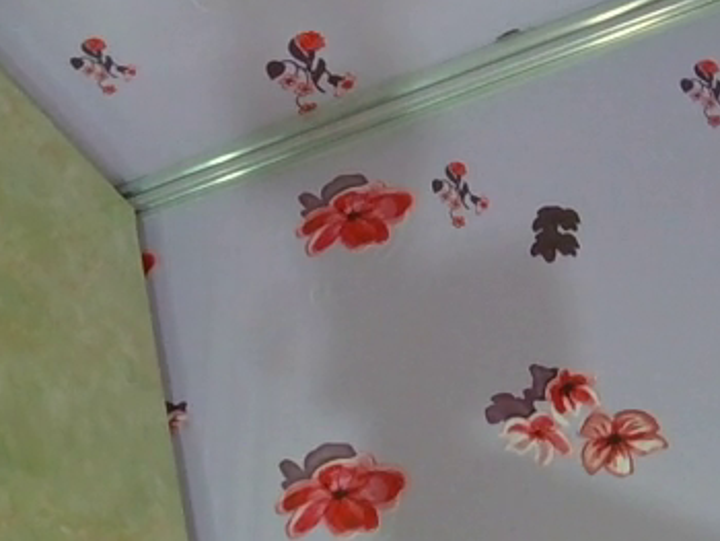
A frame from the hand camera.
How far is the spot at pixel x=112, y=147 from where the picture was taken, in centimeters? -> 80.0 centimeters
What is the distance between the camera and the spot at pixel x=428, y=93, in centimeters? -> 84.3 centimeters
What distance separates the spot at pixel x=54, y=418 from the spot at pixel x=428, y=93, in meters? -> 0.503 meters
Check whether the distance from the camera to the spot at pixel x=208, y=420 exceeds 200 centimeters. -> No
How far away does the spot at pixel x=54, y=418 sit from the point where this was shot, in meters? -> 0.522 meters
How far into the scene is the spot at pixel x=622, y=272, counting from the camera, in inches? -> 29.7 inches
